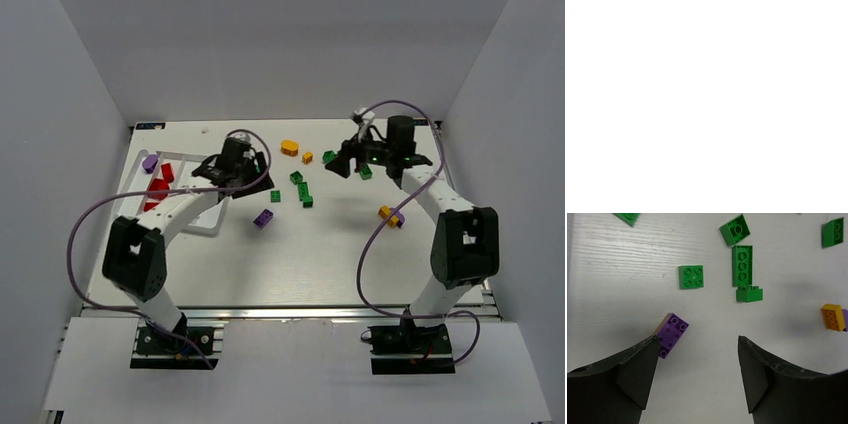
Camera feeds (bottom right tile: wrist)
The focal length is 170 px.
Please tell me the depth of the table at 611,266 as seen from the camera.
21.8 cm
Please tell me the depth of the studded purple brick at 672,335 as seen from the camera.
24.9 cm
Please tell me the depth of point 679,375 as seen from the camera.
29.0 cm
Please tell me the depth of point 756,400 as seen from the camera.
9.5 cm
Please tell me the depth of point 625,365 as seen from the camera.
8.7 cm
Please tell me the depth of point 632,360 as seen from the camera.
9.4 cm
